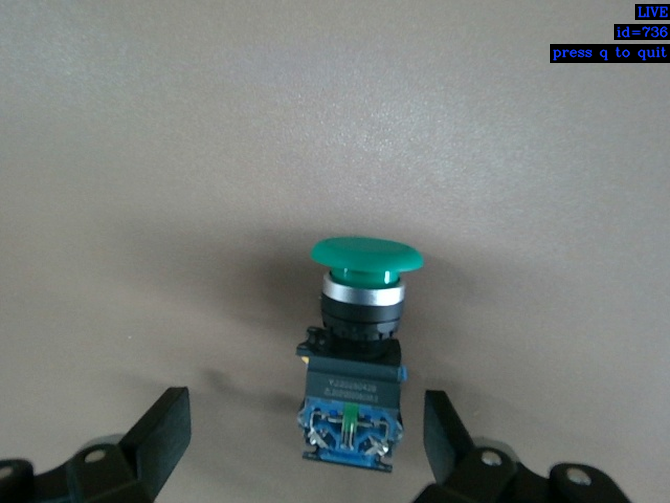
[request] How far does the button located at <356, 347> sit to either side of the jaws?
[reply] Roughly 17 millimetres to the right for the button located at <356, 347>.
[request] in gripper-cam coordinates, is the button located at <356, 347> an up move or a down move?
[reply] Up from the camera's view.
